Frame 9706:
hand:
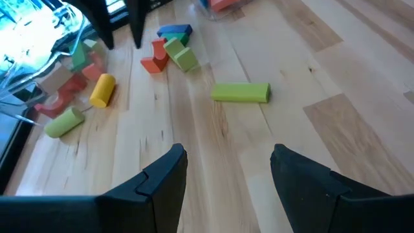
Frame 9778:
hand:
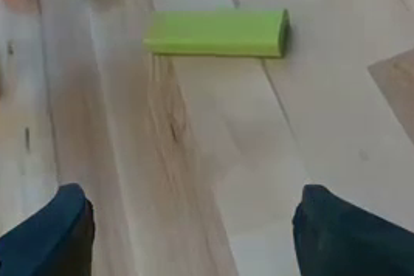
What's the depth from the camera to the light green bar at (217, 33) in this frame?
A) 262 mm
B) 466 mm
A) 262 mm
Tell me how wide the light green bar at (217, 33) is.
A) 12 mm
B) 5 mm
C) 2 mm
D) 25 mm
D) 25 mm
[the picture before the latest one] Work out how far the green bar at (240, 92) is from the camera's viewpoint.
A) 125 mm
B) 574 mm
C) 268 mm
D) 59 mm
C) 268 mm
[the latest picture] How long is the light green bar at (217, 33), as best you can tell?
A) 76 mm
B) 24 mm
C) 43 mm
A) 76 mm
